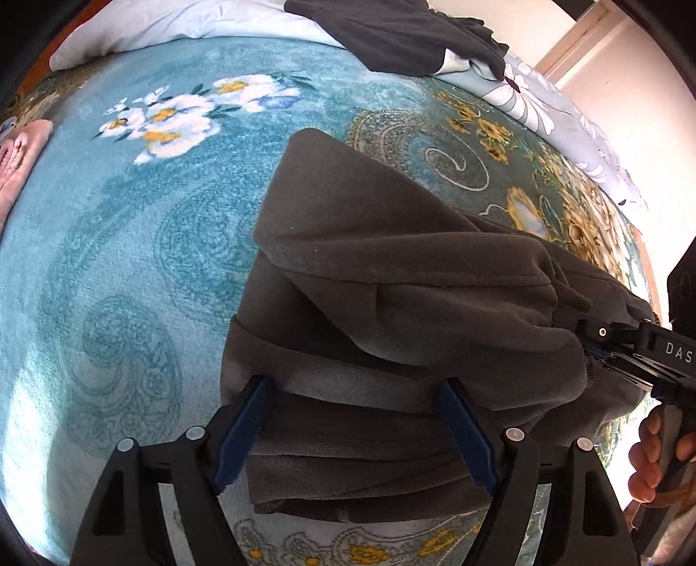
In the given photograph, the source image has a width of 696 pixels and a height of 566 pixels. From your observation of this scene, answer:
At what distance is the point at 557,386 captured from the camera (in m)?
0.107

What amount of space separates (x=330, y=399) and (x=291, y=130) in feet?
0.635

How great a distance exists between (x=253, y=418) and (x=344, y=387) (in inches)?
1.51

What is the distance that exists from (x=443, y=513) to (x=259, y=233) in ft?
0.553

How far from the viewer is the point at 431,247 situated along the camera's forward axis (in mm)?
104

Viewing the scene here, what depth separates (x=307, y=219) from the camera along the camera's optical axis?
101 millimetres

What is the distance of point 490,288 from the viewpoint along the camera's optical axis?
11.4cm

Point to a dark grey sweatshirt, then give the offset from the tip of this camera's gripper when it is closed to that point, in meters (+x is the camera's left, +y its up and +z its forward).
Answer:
(391,283), offset (-0.016, 0.043, -0.029)

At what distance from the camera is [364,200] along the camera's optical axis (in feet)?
0.338

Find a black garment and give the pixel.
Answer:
(391, 31)

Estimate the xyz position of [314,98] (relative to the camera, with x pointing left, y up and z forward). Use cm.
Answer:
(3.4, 19.2, 19.3)

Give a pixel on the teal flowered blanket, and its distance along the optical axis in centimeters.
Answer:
[131, 261], 12.2 centimeters

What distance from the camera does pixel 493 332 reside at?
10.6 cm

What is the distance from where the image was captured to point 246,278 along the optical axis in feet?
0.452

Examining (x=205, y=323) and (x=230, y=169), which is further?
(x=230, y=169)

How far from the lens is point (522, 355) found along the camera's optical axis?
108mm

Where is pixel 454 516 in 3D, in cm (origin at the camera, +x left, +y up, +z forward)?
(-6.8, -13.9, 12.6)

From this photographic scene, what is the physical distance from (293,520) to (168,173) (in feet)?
0.769

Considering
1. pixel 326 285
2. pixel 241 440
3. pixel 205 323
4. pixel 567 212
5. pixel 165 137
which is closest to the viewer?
pixel 241 440

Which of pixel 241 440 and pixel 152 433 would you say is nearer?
pixel 241 440

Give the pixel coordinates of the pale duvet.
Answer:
[174,21]
